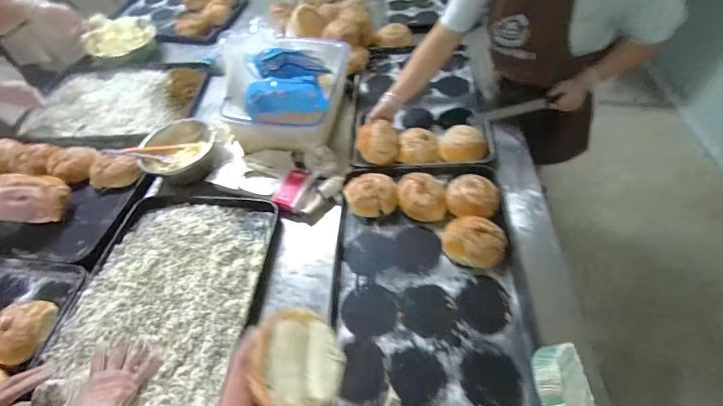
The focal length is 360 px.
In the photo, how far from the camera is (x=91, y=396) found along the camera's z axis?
2.019 feet

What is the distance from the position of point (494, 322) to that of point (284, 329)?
0.45 m

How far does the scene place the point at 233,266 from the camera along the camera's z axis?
79.4cm

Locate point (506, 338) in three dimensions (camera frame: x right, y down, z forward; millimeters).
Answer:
(280, 261, 686)

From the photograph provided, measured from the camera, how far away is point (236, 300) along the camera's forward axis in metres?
0.76

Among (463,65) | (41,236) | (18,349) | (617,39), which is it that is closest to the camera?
(18,349)

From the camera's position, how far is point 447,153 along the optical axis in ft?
3.06

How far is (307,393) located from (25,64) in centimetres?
168.4

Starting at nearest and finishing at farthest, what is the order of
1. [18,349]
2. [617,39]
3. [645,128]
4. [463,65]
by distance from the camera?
[18,349] < [617,39] < [463,65] < [645,128]

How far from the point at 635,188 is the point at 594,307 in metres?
0.74

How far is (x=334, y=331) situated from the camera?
726 mm

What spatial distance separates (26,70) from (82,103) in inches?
14.90

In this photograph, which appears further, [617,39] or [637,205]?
[637,205]

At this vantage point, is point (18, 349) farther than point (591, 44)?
No

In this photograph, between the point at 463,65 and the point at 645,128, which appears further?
the point at 645,128

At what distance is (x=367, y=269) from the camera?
0.80 meters

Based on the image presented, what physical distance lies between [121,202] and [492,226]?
0.96 meters

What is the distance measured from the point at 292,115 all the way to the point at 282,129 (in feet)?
0.15

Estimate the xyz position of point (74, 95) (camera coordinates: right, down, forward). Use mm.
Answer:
(-1013, -381, 1257)

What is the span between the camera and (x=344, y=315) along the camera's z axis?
2.424 feet

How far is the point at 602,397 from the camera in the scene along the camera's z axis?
1217 millimetres

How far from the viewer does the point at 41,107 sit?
1.17m

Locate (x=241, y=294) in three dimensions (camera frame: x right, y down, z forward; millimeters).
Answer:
(-257, 196, 765)
